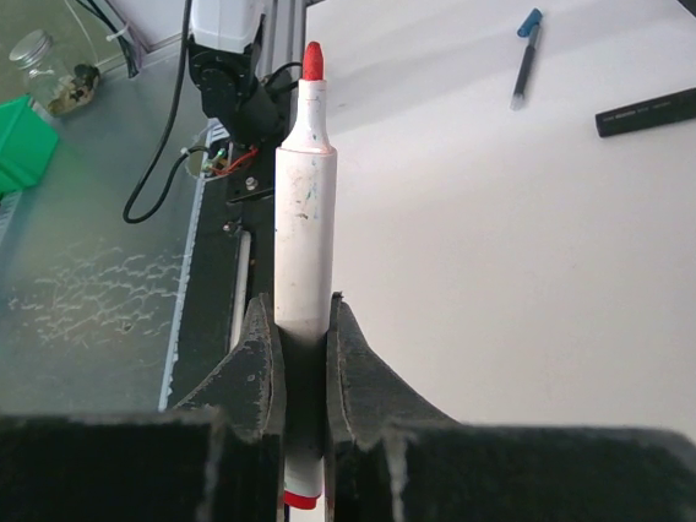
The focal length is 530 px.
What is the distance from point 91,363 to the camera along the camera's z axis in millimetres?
526

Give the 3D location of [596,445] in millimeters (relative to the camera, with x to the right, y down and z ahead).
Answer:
(16, 12, 35)

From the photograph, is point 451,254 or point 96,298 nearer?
point 451,254

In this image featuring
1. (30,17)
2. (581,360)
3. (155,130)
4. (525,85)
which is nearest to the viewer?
(581,360)

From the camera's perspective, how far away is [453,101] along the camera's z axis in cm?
53.6

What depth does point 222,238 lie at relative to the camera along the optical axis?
54.9 centimetres

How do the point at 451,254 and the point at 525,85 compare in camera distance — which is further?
the point at 525,85

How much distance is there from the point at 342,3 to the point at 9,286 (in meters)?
0.58

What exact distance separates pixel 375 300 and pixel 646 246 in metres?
0.20

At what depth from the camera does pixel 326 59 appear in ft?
2.15

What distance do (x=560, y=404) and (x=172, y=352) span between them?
1.104ft

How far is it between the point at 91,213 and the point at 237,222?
0.799ft

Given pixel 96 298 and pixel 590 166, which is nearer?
pixel 590 166

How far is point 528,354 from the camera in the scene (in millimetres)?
382

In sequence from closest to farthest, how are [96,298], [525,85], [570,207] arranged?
[570,207]
[525,85]
[96,298]

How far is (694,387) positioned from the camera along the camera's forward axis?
13.23 inches

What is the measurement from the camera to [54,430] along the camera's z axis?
1.30 inches

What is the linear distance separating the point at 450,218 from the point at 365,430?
412mm

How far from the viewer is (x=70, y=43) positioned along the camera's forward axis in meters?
0.83

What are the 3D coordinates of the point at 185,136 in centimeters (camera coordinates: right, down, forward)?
(-21.4, -16.3, 67.6)

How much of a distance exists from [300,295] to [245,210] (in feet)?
1.53

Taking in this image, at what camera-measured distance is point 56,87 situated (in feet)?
2.67

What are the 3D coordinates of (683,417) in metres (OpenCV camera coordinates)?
(0.201, 0.094, 0.331)
